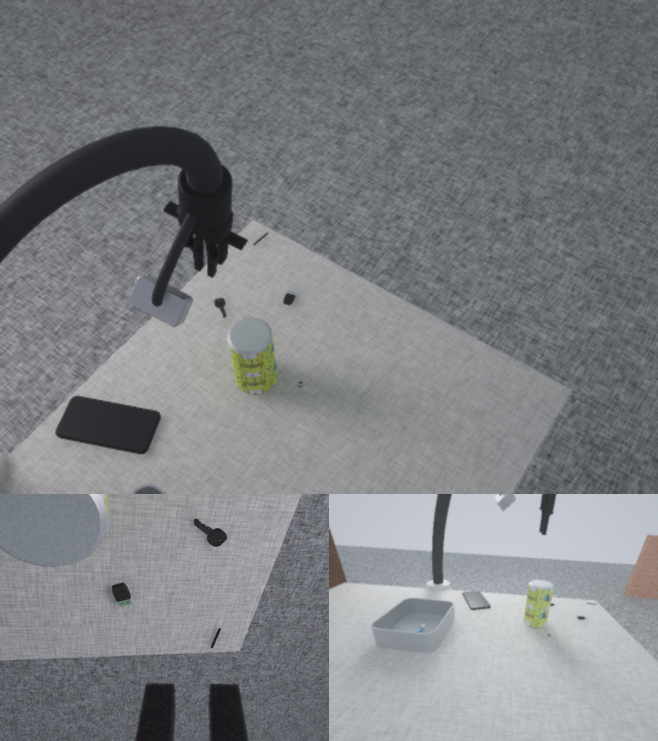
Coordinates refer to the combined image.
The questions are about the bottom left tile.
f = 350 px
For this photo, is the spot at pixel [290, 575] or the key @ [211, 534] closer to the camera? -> The key @ [211, 534] is in front.
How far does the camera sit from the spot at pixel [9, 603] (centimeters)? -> Roughly 38.4 centimeters from the viewpoint.
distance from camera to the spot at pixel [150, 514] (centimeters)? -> Depth: 32.9 centimeters.
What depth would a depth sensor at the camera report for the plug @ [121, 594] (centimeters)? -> Roughly 38.4 centimeters.
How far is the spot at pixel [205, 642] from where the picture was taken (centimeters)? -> Looks like 47.1 centimeters.
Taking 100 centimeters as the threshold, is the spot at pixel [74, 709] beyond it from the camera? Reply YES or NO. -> YES
